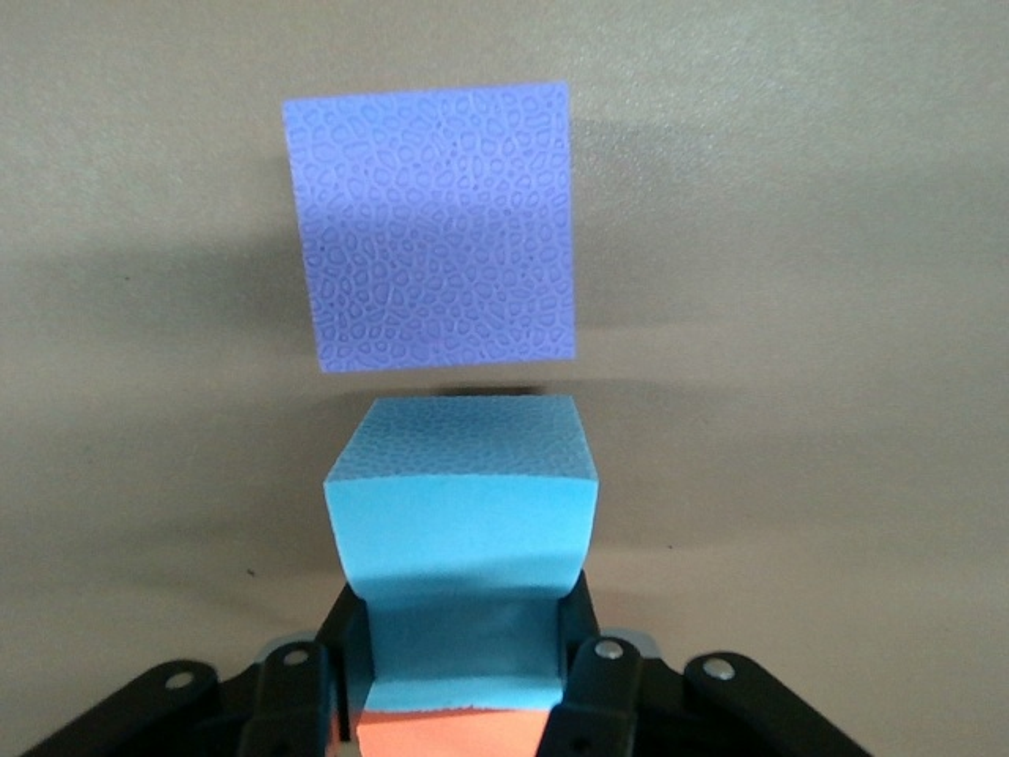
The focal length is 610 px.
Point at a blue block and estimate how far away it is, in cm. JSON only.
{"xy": [461, 497], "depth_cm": 13.3}
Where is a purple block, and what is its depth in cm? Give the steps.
Position in the image: (432, 196)
Opposite edges: (424, 92), (440, 364)
Size in the image = √((440 - 424)² + (364 - 92)²) = 272 px
True size ≈ 5.8 cm
Depth = focal length × true size / size in the image = 610 × 5.8 / 272 = 13.0 cm
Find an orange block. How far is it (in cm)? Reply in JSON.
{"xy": [443, 732], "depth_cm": 17.9}
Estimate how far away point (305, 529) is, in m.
0.225
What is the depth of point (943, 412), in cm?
21.4
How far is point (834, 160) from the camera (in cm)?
18.8
